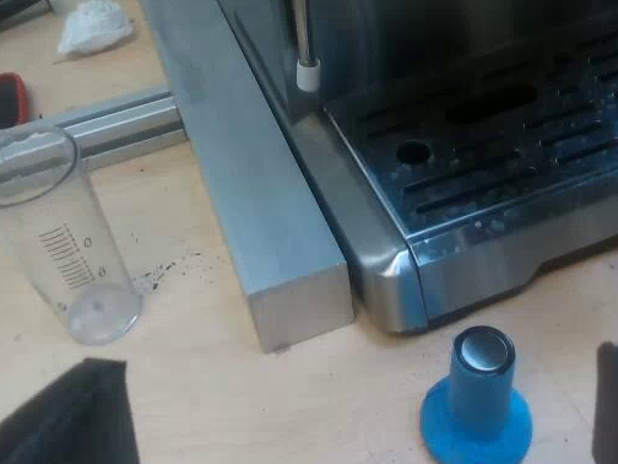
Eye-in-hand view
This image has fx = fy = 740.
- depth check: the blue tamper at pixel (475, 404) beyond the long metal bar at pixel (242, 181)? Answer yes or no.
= no
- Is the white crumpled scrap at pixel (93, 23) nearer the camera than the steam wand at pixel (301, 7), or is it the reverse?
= steam wand
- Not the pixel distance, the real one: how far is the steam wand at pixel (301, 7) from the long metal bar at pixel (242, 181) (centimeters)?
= 9.4
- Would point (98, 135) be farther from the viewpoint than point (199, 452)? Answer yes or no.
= yes
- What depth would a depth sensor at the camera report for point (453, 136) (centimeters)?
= 39.8
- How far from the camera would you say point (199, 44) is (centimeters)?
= 48.6
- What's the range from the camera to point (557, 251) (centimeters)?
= 37.3
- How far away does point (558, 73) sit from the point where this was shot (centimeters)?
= 42.2
